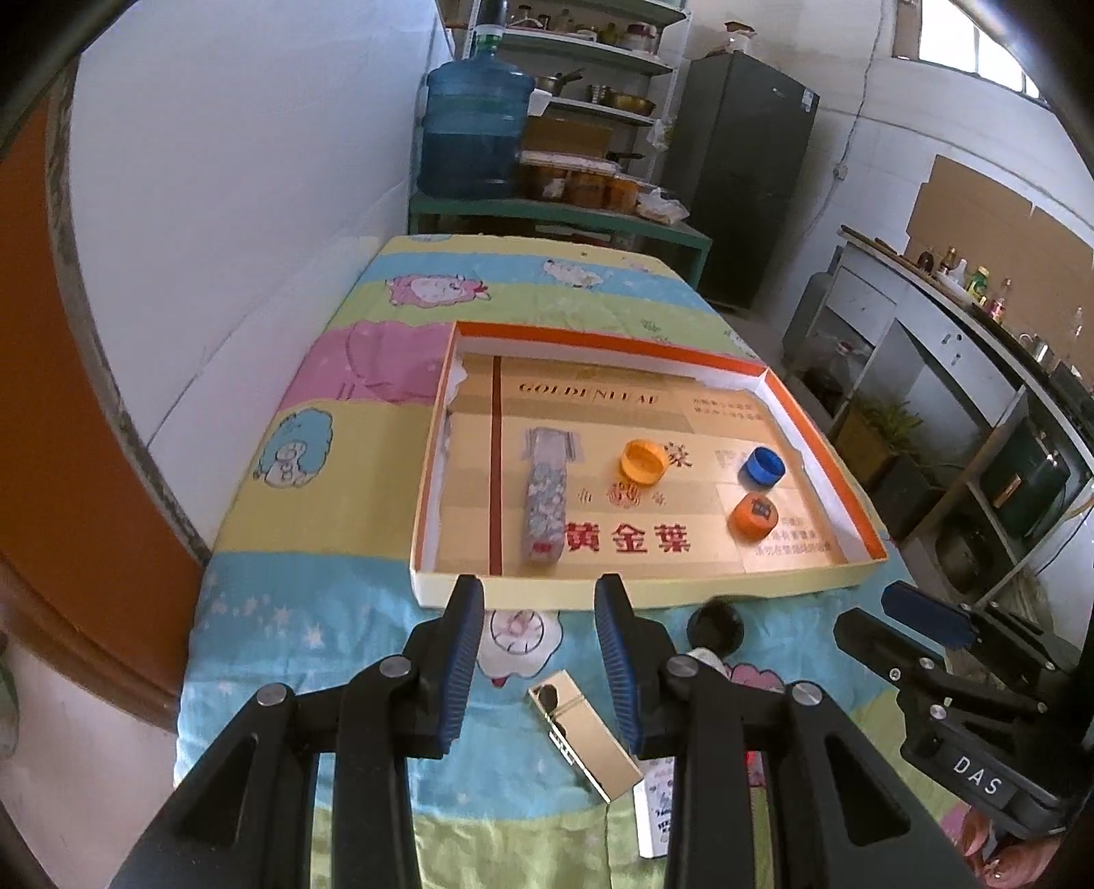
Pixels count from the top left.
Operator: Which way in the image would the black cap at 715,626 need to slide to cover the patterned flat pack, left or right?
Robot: Left.
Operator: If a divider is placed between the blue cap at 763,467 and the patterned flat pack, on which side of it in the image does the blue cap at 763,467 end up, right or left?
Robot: Right.
